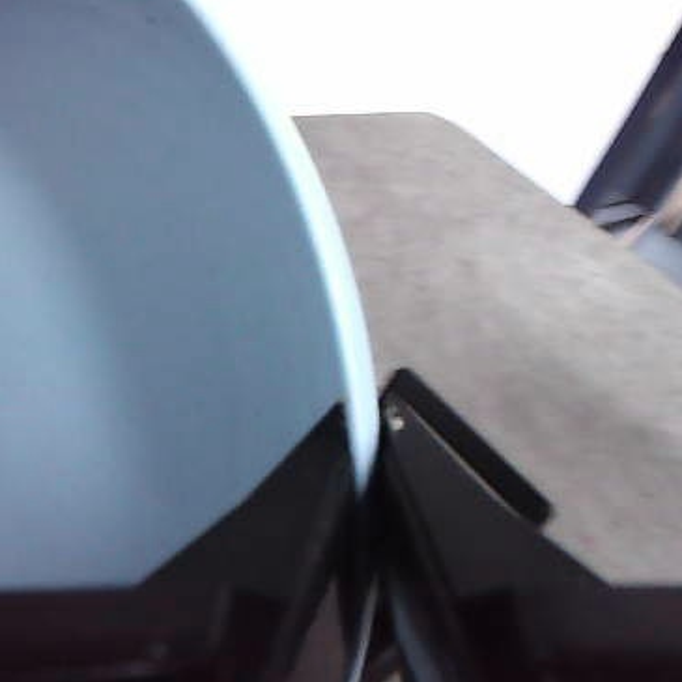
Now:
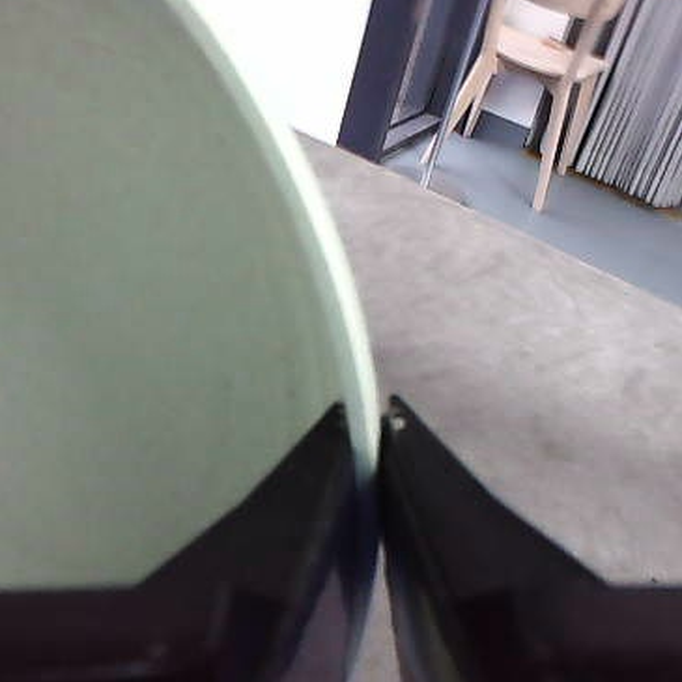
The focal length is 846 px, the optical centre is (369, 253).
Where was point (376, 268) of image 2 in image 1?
[639, 350]
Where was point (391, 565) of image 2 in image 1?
on the gripper
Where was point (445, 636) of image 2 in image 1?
on the gripper
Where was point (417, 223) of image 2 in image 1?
[675, 319]
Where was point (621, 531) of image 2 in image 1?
out of view
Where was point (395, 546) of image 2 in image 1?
on the gripper
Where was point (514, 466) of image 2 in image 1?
out of view
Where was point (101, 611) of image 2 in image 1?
on the gripper
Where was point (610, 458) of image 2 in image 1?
out of view
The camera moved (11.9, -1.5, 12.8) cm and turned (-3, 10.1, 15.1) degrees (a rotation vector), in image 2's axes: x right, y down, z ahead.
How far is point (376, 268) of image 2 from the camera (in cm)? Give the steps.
In image 1: (639, 350)
Lens distortion: small
Without the rotation = (639, 350) rotated by (3, -10.1, -15.1) degrees = (492, 251)
Shift in x = 492 − 376 = 116 px
Pixels from centre = 492 − 369 = 123 px
Depth = (focal length × move right − pixels from centre × move ahead) ÷ shift = (846 × 11.9 − 123 × 12.8) ÷ 116 = (10067.4 − 1574.4) ÷ 116 = 8493 ÷ 116 = 73.2 cm
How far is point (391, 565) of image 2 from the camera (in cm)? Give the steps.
In image 1: it moves with the camera, so can't triangulate
Depth by eye ≈ 10.9 cm
